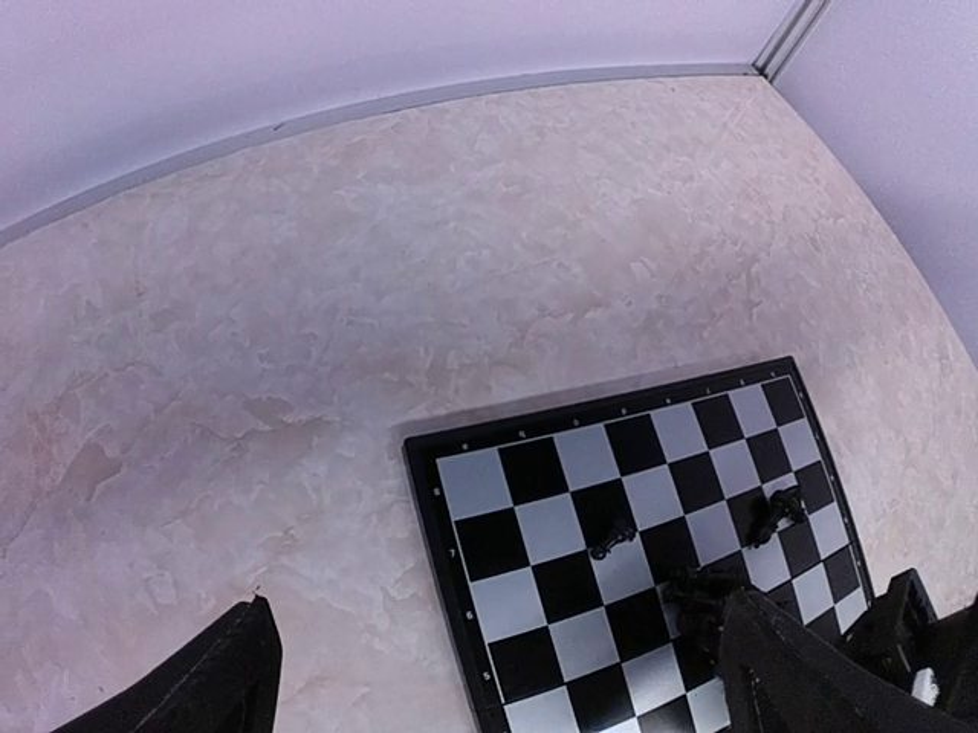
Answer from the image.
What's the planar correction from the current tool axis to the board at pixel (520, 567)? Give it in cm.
right by 1.4 cm; down by 11.5 cm

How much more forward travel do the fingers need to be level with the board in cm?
approx. 12.4 cm

